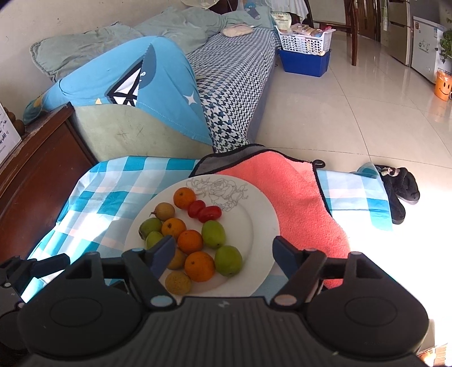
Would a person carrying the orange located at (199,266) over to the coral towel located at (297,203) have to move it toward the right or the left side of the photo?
right

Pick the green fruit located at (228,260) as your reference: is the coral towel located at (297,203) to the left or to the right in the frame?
right

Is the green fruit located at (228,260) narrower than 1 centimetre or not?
No.

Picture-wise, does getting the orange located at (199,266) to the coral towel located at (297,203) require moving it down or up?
up

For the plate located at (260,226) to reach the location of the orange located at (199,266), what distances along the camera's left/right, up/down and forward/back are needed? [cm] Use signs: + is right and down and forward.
[-6.7, +3.5, -3.8]

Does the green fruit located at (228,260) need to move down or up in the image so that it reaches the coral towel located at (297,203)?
up

